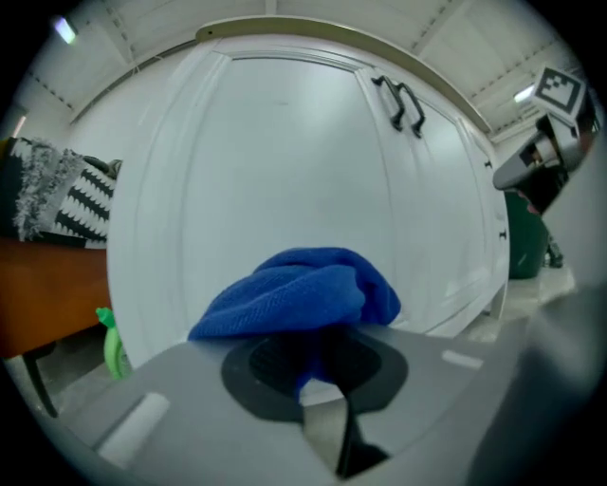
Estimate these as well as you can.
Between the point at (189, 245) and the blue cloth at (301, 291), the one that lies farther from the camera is the point at (189, 245).
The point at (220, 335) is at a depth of 5.8cm.
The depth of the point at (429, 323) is 13.7cm.
